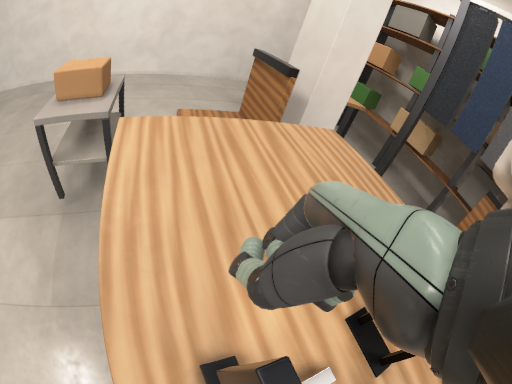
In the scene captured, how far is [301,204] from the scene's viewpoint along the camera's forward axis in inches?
6.16

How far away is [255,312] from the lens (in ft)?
1.048

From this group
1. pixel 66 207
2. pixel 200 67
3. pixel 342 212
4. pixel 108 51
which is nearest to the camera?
pixel 342 212

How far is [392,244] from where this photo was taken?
64 mm

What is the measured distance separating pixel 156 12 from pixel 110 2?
0.795m

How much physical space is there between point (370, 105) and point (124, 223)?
11.389 ft

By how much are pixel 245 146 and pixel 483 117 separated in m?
2.148

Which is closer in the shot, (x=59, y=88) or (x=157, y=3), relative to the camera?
(x=59, y=88)

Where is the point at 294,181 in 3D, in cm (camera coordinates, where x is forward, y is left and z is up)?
(60.7, -10.7, 2.9)

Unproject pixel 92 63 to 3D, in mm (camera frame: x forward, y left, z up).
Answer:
(831, 892, 701)

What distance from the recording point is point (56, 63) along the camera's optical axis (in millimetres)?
2119

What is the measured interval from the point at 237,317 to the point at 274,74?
107.0cm

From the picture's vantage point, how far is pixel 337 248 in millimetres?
85

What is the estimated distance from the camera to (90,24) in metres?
2.011

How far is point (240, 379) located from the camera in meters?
0.119

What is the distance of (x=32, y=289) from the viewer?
0.639 m

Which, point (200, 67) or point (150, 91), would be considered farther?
point (200, 67)

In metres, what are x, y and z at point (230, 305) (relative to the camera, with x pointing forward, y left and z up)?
(0.317, 0.040, -0.179)

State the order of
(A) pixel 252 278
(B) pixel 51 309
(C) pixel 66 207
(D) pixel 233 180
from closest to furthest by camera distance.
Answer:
1. (A) pixel 252 278
2. (D) pixel 233 180
3. (B) pixel 51 309
4. (C) pixel 66 207

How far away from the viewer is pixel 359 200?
0.095m

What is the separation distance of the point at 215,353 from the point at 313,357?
0.514 ft

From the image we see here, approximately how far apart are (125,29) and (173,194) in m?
3.679

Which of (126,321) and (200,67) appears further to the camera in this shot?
(200,67)
